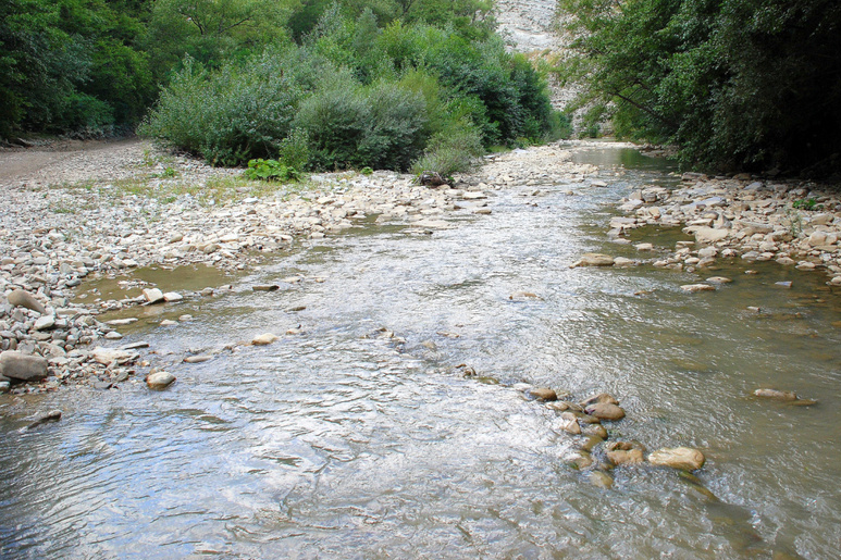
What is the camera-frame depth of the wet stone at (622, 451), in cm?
301.0
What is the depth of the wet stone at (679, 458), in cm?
294.7
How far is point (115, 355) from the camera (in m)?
4.145
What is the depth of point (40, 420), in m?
3.332
